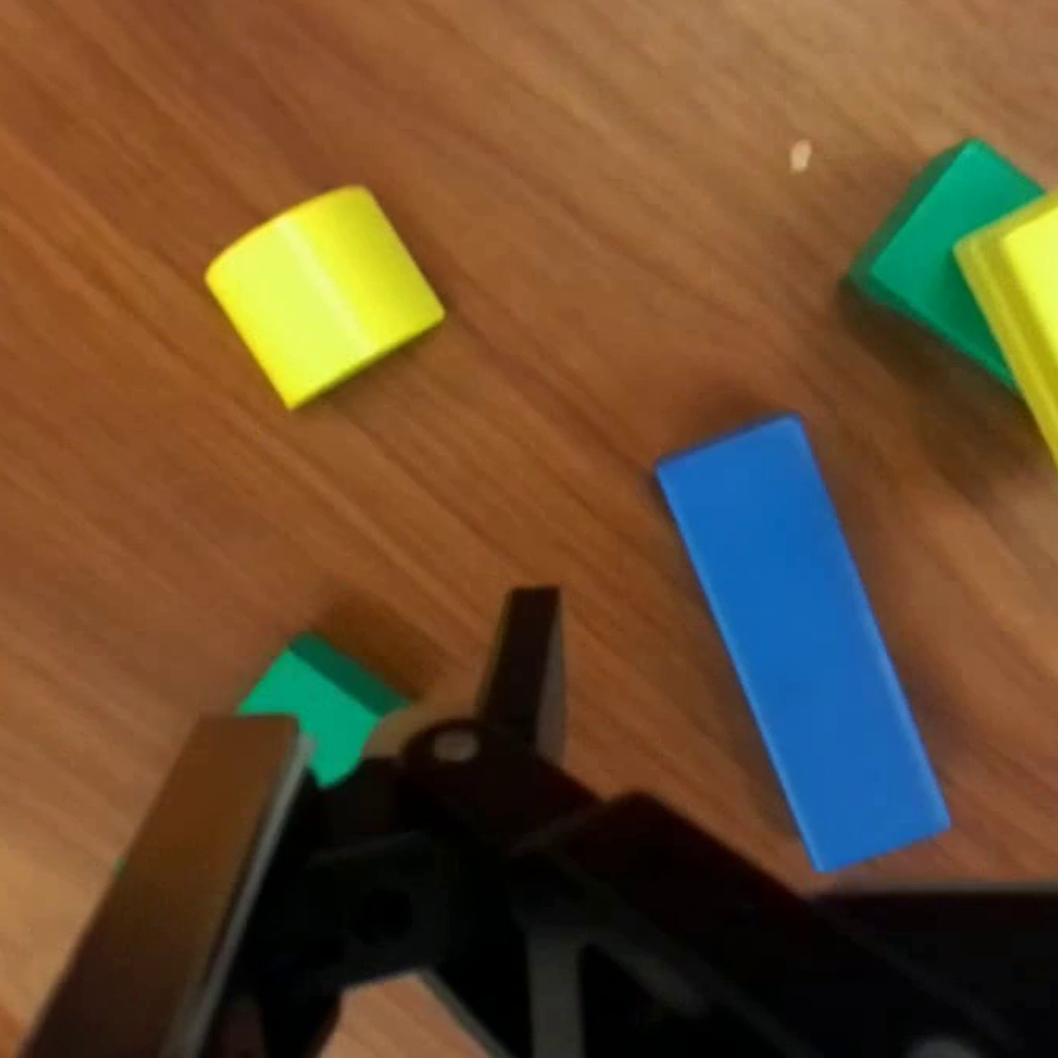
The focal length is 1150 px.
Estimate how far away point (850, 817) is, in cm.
22.9
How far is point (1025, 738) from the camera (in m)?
0.249
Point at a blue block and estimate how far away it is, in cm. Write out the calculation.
Position in the image: (744, 487)
Edges: (723, 437), (883, 851)
Apparent size = sqrt((883 - 723)**2 + (851 - 437)**2) = 444 px
Actual size ~ 8.9 cm
Distance = focal length * actual size / apparent size = 1150 * 8.9 / 444 = 23.1 cm
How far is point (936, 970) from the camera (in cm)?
8.1
